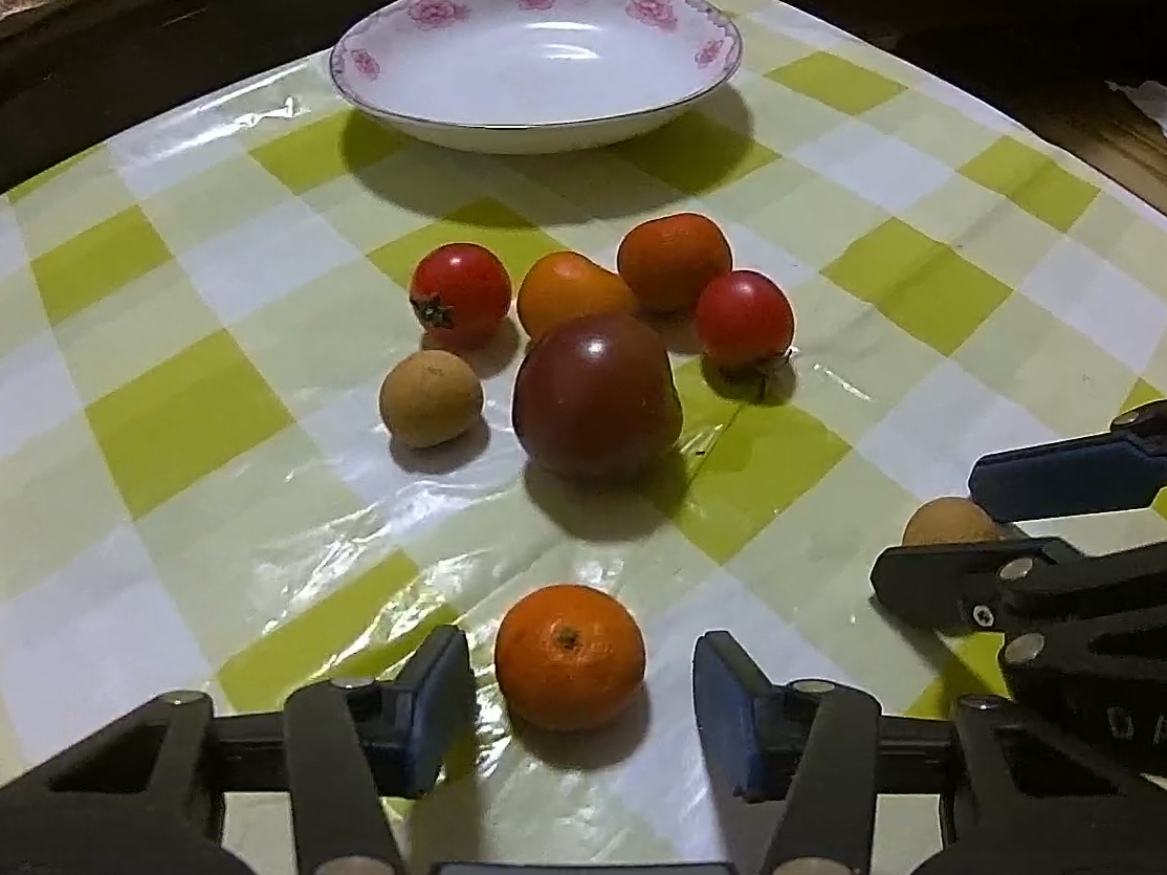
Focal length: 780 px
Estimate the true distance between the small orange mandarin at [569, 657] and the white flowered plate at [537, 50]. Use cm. 31.8 cm
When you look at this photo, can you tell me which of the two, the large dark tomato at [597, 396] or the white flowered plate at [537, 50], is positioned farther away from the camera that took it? the white flowered plate
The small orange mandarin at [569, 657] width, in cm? 3.0 cm
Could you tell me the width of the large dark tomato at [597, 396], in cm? 4.0 cm
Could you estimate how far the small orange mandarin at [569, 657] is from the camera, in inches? 5.7 in
